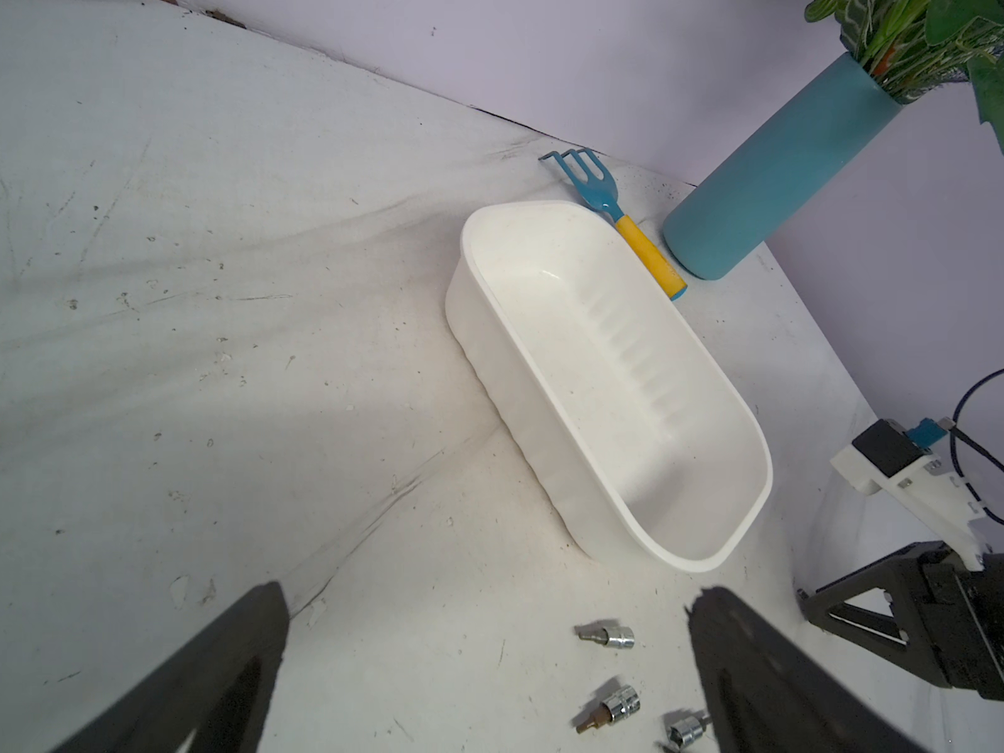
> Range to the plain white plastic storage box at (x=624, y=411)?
34.5 cm
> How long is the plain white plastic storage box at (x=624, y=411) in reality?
24.4 cm
